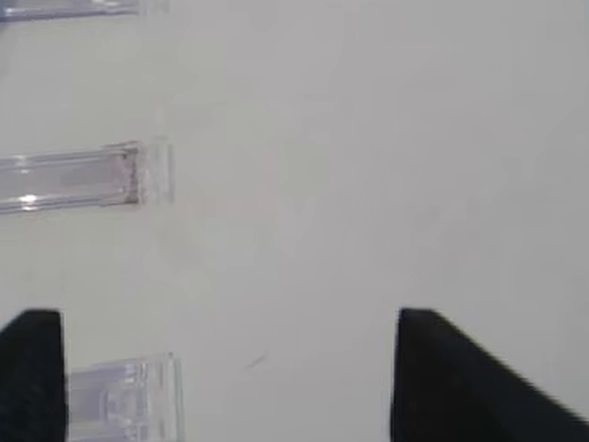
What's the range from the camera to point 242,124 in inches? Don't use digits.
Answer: seventeen inches
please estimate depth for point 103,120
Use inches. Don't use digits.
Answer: seventeen inches
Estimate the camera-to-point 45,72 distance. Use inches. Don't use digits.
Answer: seventeen inches
